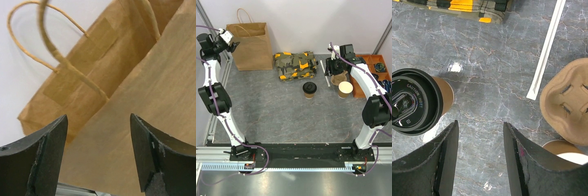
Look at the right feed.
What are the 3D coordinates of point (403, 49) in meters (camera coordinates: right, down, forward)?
(-0.155, -0.087, 0.333)

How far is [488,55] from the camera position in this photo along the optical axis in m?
0.311

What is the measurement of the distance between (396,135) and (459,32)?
8.94 inches

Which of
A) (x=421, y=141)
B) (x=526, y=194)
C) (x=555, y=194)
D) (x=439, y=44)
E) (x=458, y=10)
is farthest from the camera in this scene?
(x=421, y=141)

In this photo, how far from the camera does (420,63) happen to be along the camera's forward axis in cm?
33.1

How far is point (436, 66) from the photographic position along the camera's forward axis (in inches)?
12.87

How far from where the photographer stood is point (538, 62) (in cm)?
29.6

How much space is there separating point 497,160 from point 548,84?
0.160 metres

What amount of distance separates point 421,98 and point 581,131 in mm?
221

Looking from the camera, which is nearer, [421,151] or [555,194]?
[555,194]

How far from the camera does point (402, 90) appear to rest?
229mm

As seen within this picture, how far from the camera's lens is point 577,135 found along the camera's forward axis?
0.864ft

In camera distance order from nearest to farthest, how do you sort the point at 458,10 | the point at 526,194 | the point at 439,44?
the point at 526,194
the point at 458,10
the point at 439,44

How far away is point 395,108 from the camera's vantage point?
0.767ft

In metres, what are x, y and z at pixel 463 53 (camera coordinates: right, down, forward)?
(-0.045, -0.075, 0.317)

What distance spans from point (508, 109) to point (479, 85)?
6.2 centimetres

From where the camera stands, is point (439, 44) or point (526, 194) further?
point (439, 44)

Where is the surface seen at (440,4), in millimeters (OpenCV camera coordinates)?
(-79, -150, 299)

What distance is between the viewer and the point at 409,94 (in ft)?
0.750

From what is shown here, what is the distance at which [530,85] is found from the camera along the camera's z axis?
1.002 ft

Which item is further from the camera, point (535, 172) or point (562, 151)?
point (562, 151)

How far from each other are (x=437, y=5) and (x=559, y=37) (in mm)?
198

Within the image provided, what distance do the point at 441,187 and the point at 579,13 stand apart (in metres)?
0.301
